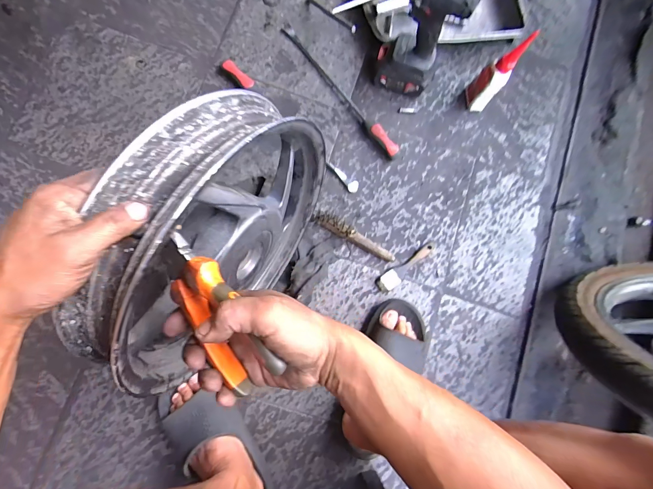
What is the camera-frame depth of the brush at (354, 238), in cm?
63.6
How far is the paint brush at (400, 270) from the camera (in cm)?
64.5
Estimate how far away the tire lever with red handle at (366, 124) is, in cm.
67.2
